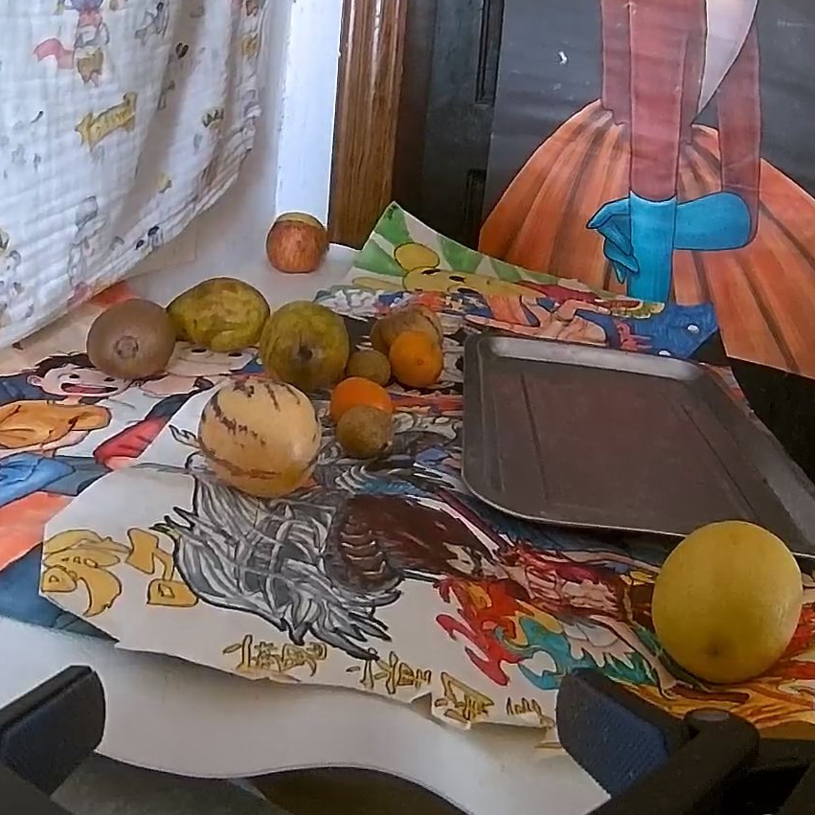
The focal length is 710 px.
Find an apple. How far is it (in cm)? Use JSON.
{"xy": [295, 244], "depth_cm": 72.4}
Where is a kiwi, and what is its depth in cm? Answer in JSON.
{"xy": [130, 344], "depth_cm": 40.0}
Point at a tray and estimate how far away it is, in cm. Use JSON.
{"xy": [603, 439], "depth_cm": 40.4}
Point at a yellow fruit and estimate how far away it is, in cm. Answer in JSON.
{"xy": [732, 586], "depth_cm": 20.4}
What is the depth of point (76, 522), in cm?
26.5
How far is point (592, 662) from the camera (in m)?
0.23
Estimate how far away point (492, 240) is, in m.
0.99
